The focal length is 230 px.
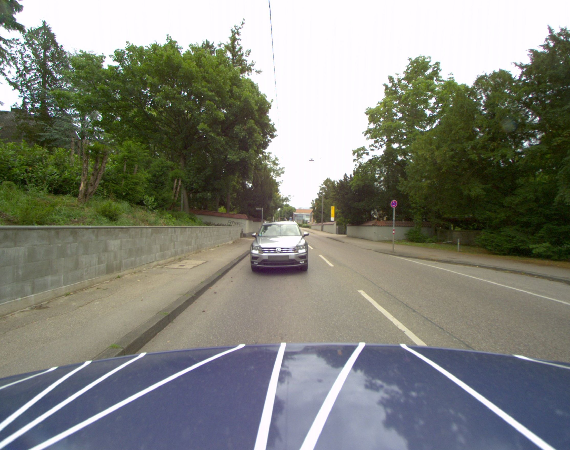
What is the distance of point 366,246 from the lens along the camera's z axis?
18.3m

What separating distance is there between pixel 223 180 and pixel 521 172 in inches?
720

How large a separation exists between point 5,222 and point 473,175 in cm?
1863

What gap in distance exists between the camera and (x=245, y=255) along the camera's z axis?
11.4m

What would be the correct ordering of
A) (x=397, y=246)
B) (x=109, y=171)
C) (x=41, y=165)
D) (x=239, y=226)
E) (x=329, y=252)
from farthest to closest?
(x=239, y=226) > (x=397, y=246) > (x=329, y=252) > (x=109, y=171) > (x=41, y=165)

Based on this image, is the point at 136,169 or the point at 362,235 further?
the point at 362,235

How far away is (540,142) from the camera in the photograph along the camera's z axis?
1200 cm

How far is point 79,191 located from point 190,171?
11.5 m

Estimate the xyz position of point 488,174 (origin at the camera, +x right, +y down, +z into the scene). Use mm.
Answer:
(10480, -2627, 12163)

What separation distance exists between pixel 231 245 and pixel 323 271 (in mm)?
9625

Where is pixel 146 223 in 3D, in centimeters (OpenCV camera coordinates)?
(-588, -6, 988)

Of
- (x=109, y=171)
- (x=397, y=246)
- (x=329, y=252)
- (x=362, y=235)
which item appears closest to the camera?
(x=109, y=171)

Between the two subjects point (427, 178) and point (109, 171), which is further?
point (427, 178)

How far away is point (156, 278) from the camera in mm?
6212

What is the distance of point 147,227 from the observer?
30.2 feet

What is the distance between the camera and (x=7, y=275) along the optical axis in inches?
129

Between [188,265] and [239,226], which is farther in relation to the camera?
[239,226]

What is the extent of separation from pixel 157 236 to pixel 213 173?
12.8 m

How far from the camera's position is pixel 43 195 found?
24.9ft

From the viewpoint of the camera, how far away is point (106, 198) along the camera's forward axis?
8779mm

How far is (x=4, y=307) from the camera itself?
3.23 metres

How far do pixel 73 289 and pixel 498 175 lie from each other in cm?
1744

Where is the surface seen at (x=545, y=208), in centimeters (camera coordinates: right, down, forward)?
(1297, -83, 1175)
